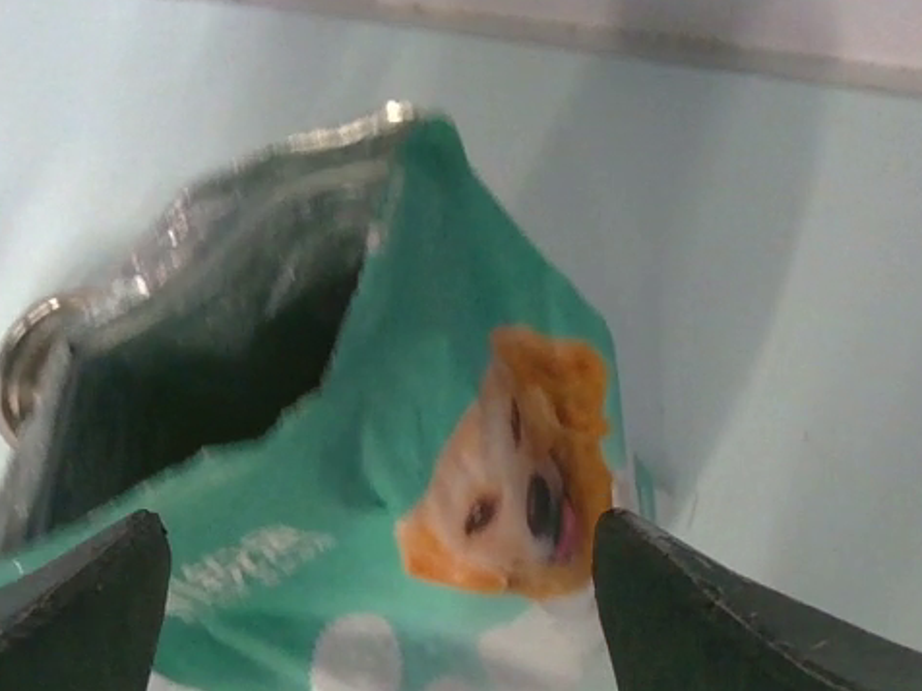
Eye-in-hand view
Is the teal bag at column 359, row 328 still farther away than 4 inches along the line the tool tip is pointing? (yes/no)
No.

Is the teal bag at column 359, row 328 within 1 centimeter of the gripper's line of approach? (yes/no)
No.

